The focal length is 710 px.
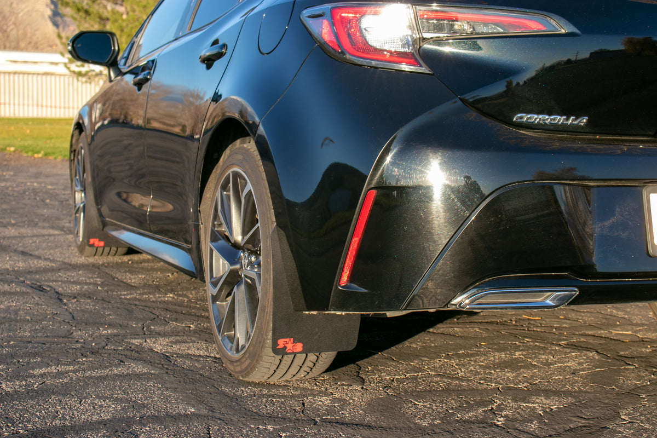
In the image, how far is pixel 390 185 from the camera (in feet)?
6.45

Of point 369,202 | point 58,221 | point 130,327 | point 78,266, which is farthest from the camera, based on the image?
point 58,221

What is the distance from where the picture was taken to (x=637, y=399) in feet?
7.73

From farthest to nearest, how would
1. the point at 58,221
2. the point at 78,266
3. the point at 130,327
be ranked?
the point at 58,221
the point at 78,266
the point at 130,327

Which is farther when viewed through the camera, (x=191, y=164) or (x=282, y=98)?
(x=191, y=164)

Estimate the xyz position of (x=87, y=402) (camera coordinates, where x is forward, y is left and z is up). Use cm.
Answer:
(231, 79, -60)

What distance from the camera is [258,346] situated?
2.38 metres

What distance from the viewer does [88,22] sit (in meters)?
26.9

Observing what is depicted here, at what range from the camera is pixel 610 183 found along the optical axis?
2008 millimetres

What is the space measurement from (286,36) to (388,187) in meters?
0.68

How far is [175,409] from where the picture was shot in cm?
226

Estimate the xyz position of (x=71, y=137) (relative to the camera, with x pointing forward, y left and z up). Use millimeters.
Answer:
(5152, 1873, 596)

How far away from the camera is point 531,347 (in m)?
2.98

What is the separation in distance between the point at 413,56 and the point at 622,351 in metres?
1.65

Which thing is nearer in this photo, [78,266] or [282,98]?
[282,98]

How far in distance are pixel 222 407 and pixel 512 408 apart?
942 millimetres

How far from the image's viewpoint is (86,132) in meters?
4.66

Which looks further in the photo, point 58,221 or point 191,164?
point 58,221

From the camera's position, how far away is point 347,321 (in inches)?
89.7

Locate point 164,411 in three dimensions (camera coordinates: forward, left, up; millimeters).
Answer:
(2246, 521, -611)

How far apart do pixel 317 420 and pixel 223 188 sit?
3.28 ft

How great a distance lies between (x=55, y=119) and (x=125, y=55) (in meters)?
32.4

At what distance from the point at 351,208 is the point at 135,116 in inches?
80.5
